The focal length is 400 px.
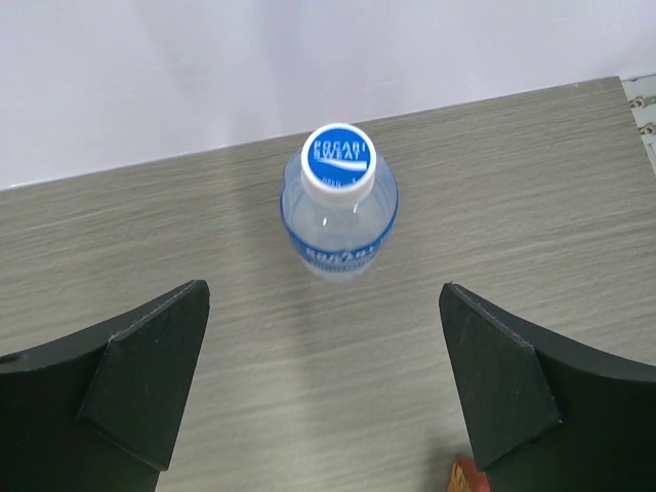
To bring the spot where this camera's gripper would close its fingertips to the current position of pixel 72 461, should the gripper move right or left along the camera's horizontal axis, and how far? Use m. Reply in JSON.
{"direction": "left", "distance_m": 0.045}

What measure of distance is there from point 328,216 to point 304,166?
0.087 ft

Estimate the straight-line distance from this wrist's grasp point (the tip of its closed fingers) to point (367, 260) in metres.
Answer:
0.08

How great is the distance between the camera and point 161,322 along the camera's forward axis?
4.33 inches

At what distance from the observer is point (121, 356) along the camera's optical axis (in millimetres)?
89

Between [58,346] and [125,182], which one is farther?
[125,182]

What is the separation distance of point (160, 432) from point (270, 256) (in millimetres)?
248

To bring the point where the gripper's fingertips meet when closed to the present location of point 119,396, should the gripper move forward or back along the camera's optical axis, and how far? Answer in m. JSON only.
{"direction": "back", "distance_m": 0.061}

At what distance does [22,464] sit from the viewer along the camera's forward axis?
65 mm

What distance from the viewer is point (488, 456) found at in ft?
0.34

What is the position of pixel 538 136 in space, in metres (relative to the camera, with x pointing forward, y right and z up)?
(0.376, 0.197, 0.103)

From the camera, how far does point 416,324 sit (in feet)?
1.13

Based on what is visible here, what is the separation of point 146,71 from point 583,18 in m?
0.30

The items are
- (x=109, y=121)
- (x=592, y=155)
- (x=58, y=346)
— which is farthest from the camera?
(x=592, y=155)

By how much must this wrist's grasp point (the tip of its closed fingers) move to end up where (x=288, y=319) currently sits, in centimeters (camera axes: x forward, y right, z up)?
(19.6, -3.2, -4.5)

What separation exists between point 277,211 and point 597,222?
290 mm

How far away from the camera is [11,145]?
298 mm

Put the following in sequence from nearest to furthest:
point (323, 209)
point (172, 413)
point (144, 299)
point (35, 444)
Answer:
point (35, 444) < point (172, 413) < point (323, 209) < point (144, 299)

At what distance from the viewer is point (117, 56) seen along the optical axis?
23.3 centimetres

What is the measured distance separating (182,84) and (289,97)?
0.264 feet

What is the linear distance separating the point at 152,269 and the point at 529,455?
0.34m

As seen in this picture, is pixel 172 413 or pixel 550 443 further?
pixel 172 413

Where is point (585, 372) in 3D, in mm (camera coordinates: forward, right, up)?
(69, 44, -22)

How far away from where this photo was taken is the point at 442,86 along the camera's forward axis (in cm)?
34.1

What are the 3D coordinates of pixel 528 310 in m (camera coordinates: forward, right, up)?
(0.346, 0.173, -0.056)

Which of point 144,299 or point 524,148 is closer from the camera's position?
point 144,299

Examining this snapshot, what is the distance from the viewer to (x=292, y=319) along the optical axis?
34.5 cm
